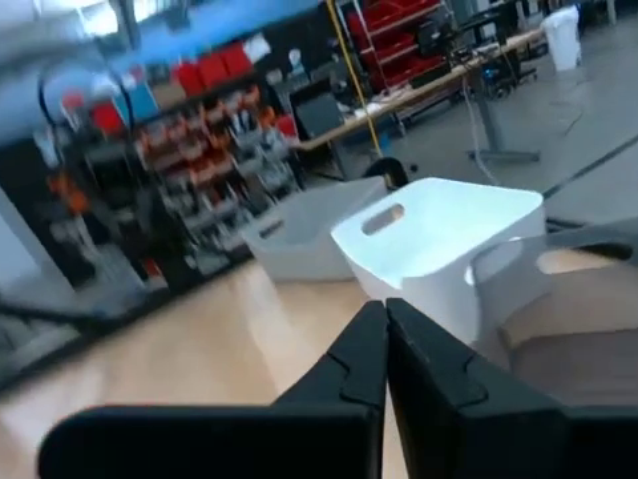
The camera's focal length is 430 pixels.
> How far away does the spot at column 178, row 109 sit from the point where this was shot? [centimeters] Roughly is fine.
The estimated depth of the spot at column 178, row 109 from the camera is 223 cm.
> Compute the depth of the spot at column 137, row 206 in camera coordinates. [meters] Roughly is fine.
The spot at column 137, row 206 lies at roughly 0.64 m from the camera.
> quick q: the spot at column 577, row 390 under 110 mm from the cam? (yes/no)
No.
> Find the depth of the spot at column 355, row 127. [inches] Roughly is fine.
From the lens, the spot at column 355, row 127 is about 94 in away.
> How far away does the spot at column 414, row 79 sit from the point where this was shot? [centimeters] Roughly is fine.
The distance from the camera to the spot at column 414, row 79 is 276 cm.
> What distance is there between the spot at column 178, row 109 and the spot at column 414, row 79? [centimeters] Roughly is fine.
The spot at column 414, row 79 lies at a distance from the spot at column 178, row 109 of about 149 cm.
